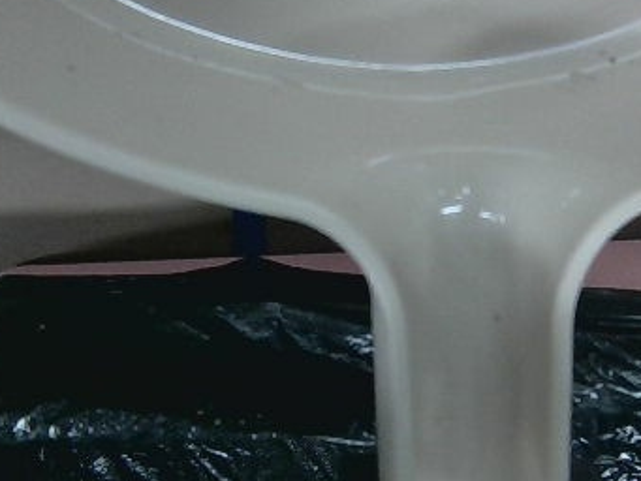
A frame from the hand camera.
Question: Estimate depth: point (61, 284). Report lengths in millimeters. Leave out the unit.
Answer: 263

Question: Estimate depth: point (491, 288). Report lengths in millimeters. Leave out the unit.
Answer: 142

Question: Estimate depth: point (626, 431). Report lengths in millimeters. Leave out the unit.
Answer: 217

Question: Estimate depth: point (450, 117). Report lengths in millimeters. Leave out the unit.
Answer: 163

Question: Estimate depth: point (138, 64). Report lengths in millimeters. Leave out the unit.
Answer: 165

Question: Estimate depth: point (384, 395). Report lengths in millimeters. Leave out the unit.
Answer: 138

